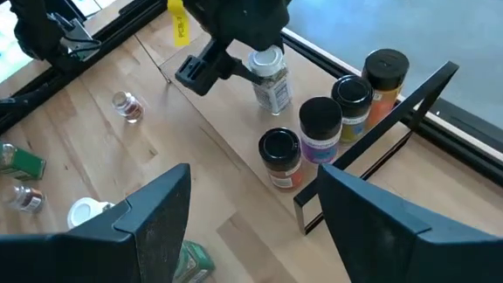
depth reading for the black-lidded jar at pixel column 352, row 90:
0.31 m
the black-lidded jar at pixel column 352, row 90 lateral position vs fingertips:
Right by 0.12 m
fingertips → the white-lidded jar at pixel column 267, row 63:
0.27 m
